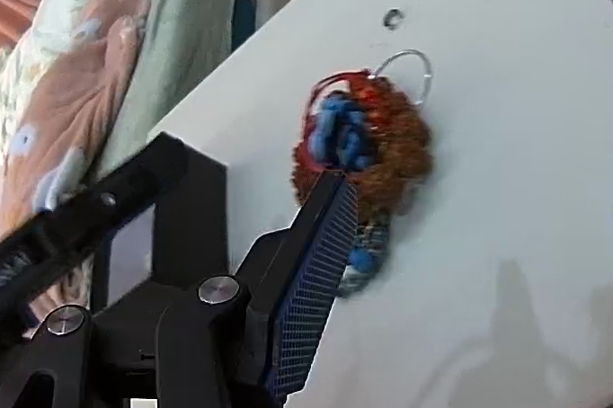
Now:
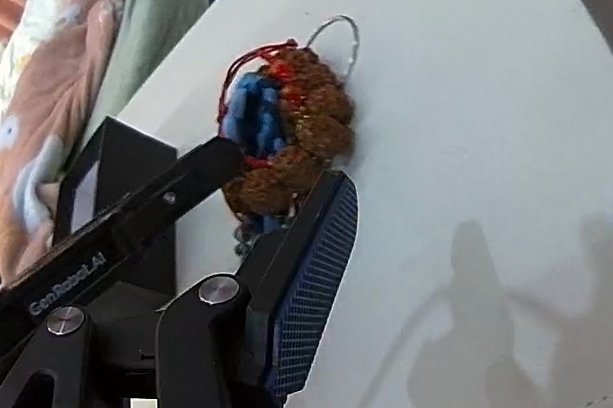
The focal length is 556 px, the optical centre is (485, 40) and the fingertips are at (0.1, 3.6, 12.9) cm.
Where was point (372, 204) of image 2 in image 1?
[441, 224]
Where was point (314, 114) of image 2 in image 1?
[399, 137]
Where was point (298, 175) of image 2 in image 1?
[386, 191]
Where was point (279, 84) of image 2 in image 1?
[366, 108]
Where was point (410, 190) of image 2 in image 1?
[476, 213]
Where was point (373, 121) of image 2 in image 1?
[449, 147]
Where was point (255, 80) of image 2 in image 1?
[342, 103]
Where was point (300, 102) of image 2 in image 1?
[385, 126]
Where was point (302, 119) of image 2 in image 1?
[386, 140]
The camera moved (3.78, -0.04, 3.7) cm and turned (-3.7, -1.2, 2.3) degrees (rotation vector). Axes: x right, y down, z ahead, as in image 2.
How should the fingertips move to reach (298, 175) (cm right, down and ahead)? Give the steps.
In image 1: (386, 191)
Lens distortion: too large to triangulate
Depth ≈ 20.7 cm
Right of the camera ≈ -7.4 cm
Down from the camera ≈ 5.3 cm
Offset = (right, down, depth) - fingertips = (-7.4, 5.3, 20.7) - (0.1, 3.6, 12.9) = (-7.5, 1.7, 7.8) cm
If I closed now, would that point be between the fingertips? no
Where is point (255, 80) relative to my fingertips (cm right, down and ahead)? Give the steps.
In image 1: (342, 103)
Lens distortion: too large to triangulate
Depth ≈ 22.7 cm
Right of the camera ≈ -10.0 cm
Down from the camera ≈ 1.7 cm
Offset = (right, down, depth) - fingertips = (-10.0, 1.7, 22.7) - (0.1, 3.6, 12.9) = (-10.1, -1.9, 9.8) cm
If I closed now, would that point be between the fingertips? no
